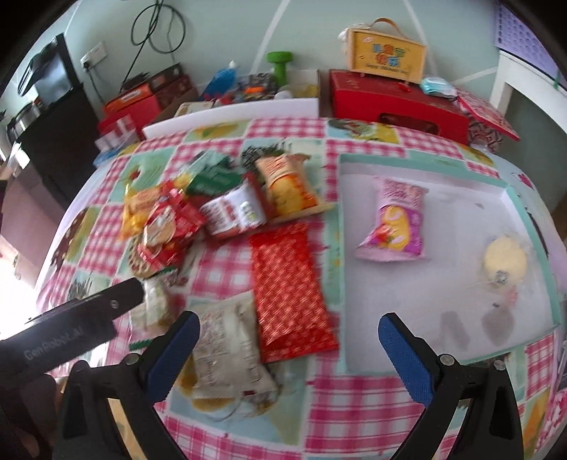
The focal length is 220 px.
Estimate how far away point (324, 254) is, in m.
0.21
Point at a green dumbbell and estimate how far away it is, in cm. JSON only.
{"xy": [280, 62], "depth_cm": 44.1}
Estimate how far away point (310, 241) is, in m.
0.21
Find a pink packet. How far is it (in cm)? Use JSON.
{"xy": [395, 221], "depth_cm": 16.9}
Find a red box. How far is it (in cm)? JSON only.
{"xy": [396, 101], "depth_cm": 33.6}
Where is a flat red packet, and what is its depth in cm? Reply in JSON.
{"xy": [289, 283], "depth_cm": 18.1}
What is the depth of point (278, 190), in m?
0.21
